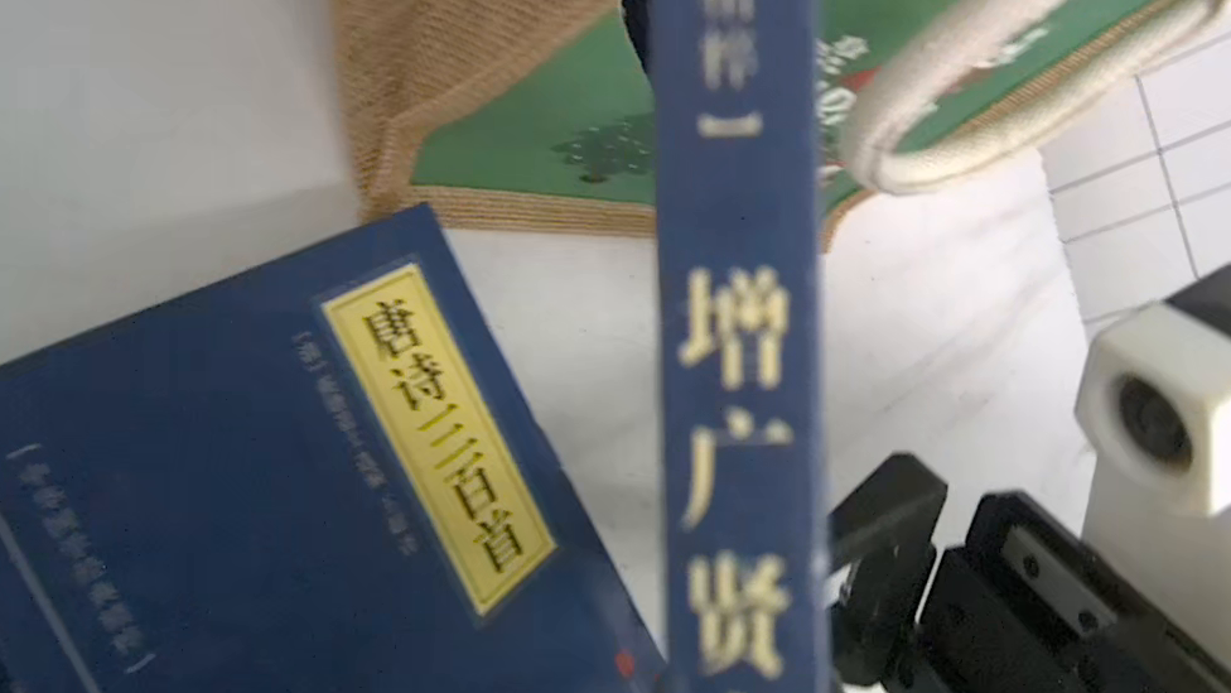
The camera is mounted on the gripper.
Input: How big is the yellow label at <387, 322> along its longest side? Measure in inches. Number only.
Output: 3.6
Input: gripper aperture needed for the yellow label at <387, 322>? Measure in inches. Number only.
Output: 1.1
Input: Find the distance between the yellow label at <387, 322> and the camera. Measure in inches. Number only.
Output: 9.2
